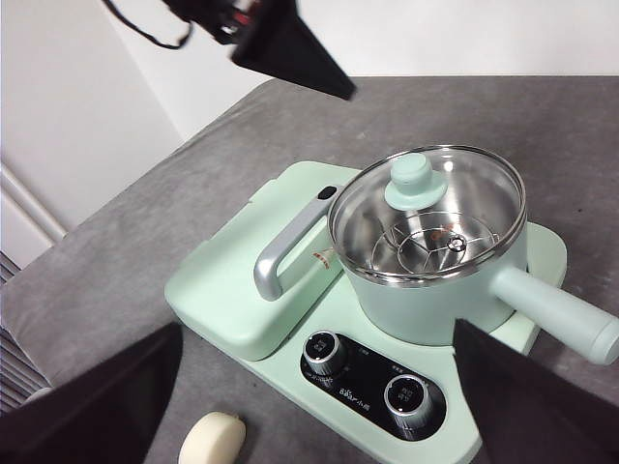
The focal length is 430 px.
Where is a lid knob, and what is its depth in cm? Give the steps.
Pixel: (416, 188)
Edges: (390, 182), (446, 182)
Size in pixels = 446 − 390 = 56 px
Real size ≈ 4.3 cm
Distance = focal length × real size ÷ size in pixels = 430 × 4.3 ÷ 56 = 33.0 cm
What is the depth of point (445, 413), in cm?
32.0
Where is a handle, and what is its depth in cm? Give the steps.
Pixel: (585, 328)
Edges: (547, 330), (571, 294)
Size in pixels = √((571 − 547)² + (330 − 294)²) = 43 px
Real size ≈ 2.8 cm
Distance = focal length × real size ÷ size in pixels = 430 × 2.8 ÷ 43 = 28.0 cm
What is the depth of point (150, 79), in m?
1.522
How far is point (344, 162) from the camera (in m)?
0.715
